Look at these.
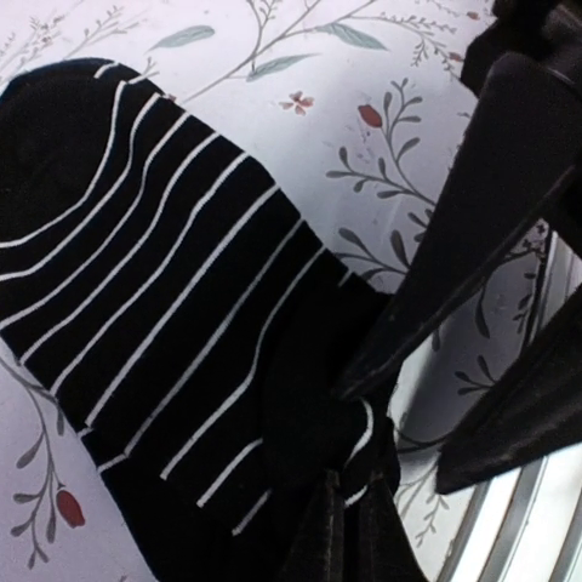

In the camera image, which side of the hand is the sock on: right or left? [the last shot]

left

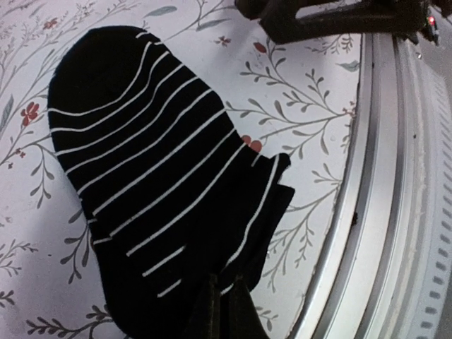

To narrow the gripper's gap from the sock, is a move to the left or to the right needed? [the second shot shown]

left

